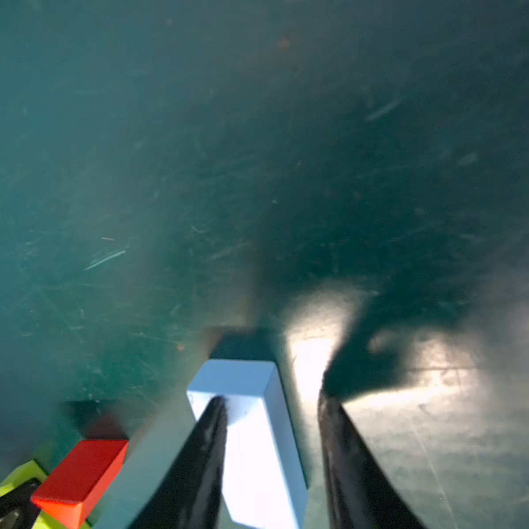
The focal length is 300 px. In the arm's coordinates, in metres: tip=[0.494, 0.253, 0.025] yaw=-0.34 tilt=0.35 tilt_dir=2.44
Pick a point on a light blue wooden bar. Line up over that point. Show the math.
Light blue wooden bar: at (258, 452)
Where the gripper would land: (282, 427)
Error right in the picture: about -0.007 m
Error up in the picture: about -0.010 m
Picture right, in the arm's axes = (cos(yaw), sin(yaw)) = (cos(-0.34), sin(-0.34)) = (0.943, -0.333)
Picture up, in the arm's axes = (-sin(yaw), cos(yaw)) = (0.333, 0.943)
Move = error right * picture right + error up * picture up = -0.007 * (0.943, -0.333) + (-0.010) * (0.333, 0.943) = (-0.010, -0.007) m
Target = tip + move = (0.494, 0.253) + (-0.010, -0.007) = (0.484, 0.246) m
Length of the move = sqrt((-0.010)^2 + (-0.007)^2) = 0.012 m
Lined up to begin with (within 0.02 m)? 0.012 < 0.02, so yes
